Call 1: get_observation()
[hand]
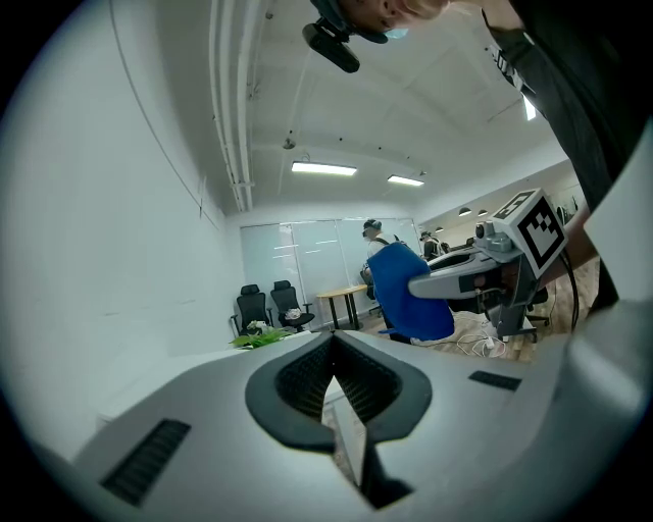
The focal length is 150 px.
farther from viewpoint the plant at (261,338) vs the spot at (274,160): The spot at (274,160).
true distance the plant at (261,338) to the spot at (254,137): 3.03 metres.
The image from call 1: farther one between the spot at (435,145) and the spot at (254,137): The spot at (435,145).
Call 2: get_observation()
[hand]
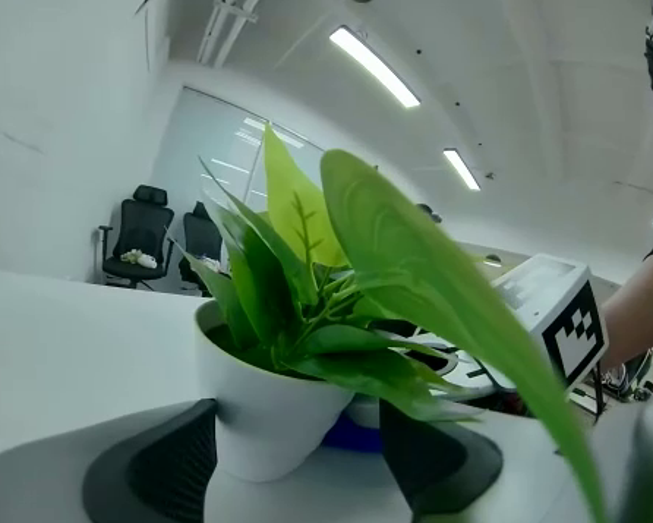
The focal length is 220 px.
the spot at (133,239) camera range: 1.60 metres.
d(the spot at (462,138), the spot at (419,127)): 0.71 metres.
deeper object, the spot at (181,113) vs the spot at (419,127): The spot at (419,127).
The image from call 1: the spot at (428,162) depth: 3.81 metres.
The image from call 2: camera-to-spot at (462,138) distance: 3.23 metres.
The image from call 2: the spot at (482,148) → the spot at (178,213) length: 5.11 metres.
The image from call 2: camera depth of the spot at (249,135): 2.33 metres.
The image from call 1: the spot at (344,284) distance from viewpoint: 3.40 metres.
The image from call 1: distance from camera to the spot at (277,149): 2.38 metres.
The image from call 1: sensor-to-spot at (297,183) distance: 3.33 metres.
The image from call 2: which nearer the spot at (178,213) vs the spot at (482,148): The spot at (178,213).
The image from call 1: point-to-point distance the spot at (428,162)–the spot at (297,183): 4.05 metres.
